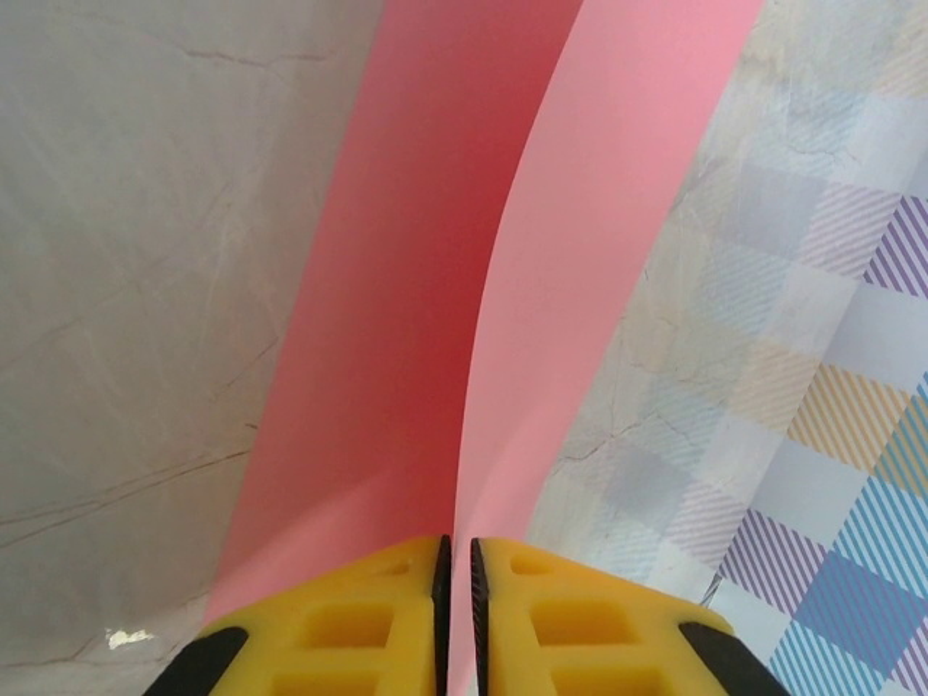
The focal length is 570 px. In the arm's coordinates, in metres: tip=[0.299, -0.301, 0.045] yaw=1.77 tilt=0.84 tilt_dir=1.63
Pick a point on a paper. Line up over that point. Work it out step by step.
Paper: pixel (580, 289)
Spot straight below the gripper: (361, 490)
Offset right in the picture ≈ 0.068 m
Offset up in the picture ≈ 0.018 m
Picture right, in the arm's axes = (cos(yaw), sin(yaw)) = (cos(1.77), sin(1.77)) = (-0.198, 0.980)
Picture up, in the arm's axes = (-sin(yaw), cos(yaw)) = (-0.980, -0.198)
Move = offset right × picture right + offset up × picture up = 0.068 × (-0.198, 0.980) + 0.018 × (-0.980, -0.198) = (-0.031, 0.063) m
Goal = tip + move = (0.299, -0.301) + (-0.031, 0.063) = (0.268, -0.238) m
Length of the move = √((-0.031)² + 0.063²) = 0.070 m
Lined up before the move (within 0.02 m)? 0.070 ≥ 0.02, so no
